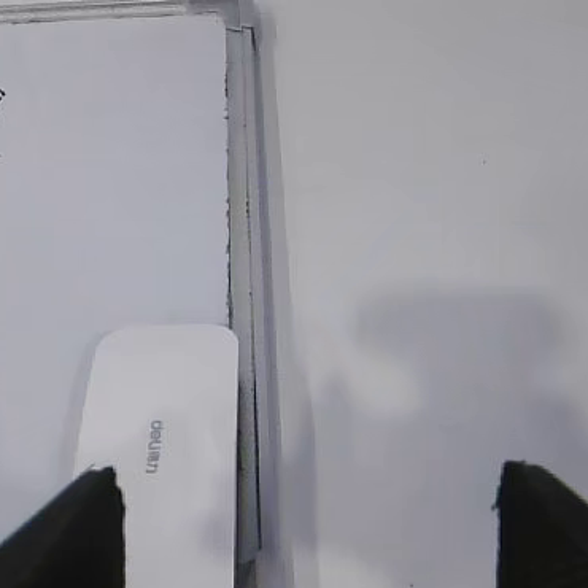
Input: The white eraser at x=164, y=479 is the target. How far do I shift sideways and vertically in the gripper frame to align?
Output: 5.1 cm left, 9.0 cm down
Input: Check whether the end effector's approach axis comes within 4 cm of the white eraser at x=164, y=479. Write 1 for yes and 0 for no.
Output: 0
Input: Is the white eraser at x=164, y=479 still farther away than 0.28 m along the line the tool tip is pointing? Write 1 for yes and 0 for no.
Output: 0
